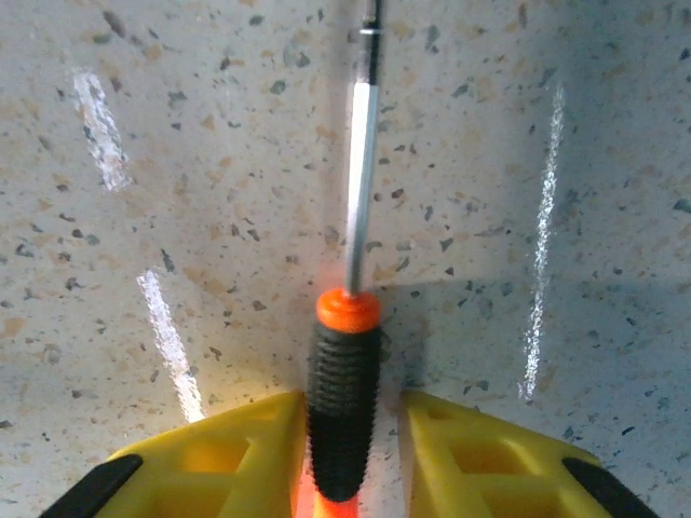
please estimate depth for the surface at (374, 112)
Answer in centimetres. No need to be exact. roughly 7 cm
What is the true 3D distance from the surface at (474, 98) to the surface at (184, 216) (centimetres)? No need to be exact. roughly 5 cm
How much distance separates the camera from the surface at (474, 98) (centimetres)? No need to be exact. roughly 7 cm
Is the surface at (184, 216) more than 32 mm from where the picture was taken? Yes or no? yes
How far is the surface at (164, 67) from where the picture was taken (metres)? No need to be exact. roughly 0.06 m
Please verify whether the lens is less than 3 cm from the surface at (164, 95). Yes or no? no
